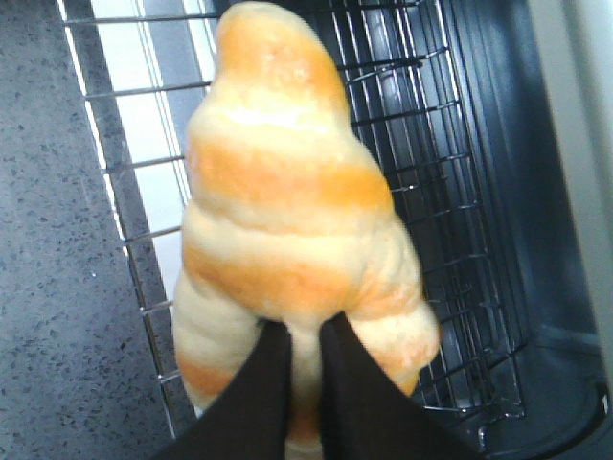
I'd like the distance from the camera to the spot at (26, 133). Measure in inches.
7.8 in.
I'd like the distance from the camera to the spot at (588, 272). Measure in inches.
3.1 in.
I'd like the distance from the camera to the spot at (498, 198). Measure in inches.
11.8 in.
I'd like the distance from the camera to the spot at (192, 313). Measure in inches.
4.5 in.
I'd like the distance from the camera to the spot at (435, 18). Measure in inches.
11.3 in.
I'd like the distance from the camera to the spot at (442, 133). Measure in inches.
11.4 in.
